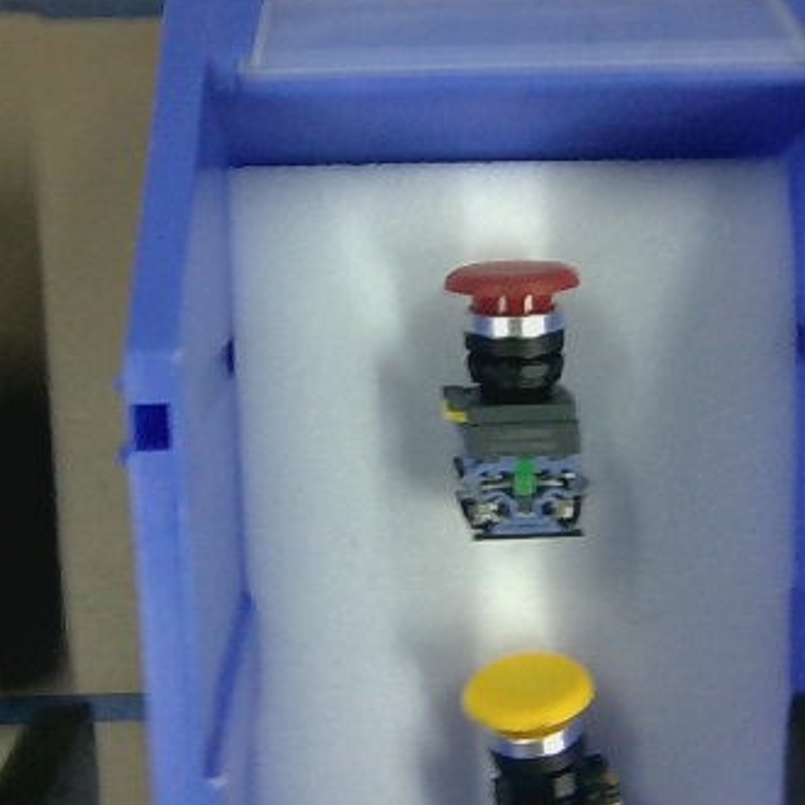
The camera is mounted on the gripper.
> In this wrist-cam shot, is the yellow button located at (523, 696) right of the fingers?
Yep
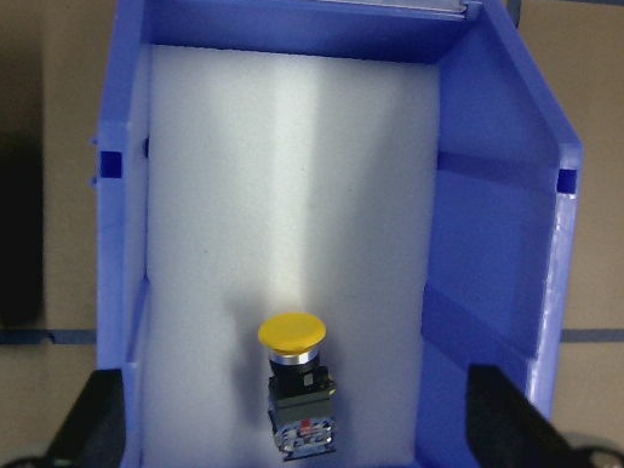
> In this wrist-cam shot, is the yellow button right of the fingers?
Yep
